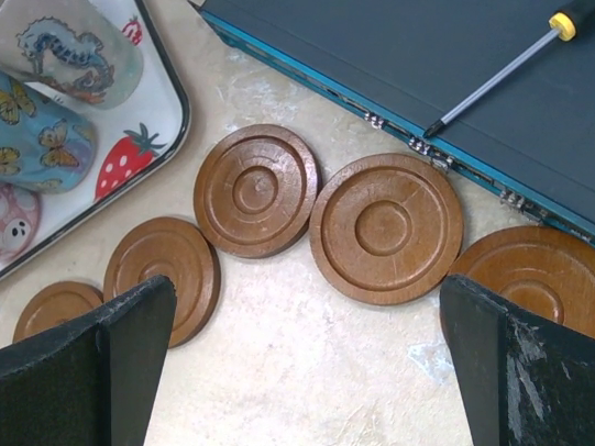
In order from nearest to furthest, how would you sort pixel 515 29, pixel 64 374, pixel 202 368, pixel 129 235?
pixel 64 374 < pixel 515 29 < pixel 202 368 < pixel 129 235

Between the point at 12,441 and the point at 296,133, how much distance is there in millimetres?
339

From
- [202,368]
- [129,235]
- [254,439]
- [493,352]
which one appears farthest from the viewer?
[129,235]

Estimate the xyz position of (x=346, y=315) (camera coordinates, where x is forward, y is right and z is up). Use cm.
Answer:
(34.1, 3.6, -6.7)

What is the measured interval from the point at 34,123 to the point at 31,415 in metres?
0.385

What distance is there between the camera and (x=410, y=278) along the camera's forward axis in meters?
0.320

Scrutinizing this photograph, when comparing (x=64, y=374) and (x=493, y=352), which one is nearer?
(x=64, y=374)

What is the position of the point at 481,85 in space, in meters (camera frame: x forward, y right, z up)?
(0.299, 0.116, 0.087)

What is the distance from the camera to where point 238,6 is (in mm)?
387

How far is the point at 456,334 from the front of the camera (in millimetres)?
134

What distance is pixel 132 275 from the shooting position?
40.8 cm

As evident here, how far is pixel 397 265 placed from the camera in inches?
12.87

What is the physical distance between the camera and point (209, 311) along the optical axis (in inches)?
14.78

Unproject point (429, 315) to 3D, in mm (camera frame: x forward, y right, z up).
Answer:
(320, 89, -63)

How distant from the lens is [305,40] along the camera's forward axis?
14.01 inches

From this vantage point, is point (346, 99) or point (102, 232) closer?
point (346, 99)

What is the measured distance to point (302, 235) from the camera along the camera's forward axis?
36.7cm

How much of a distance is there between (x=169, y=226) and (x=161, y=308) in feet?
0.907

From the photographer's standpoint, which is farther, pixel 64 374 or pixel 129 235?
pixel 129 235

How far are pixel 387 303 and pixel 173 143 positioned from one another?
8.99 inches

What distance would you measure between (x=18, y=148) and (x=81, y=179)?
0.072 m

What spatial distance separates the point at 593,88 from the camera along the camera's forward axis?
27.4cm

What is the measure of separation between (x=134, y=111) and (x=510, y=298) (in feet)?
1.194
